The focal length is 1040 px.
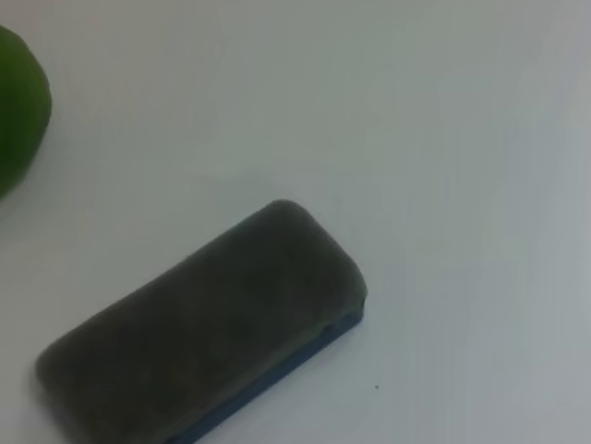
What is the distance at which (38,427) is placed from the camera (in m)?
0.295

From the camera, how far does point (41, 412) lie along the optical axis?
0.976 feet

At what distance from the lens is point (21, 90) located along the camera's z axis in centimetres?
30.7

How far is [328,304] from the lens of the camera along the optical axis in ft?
0.970

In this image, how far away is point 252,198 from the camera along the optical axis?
33.4cm

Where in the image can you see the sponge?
(199, 336)
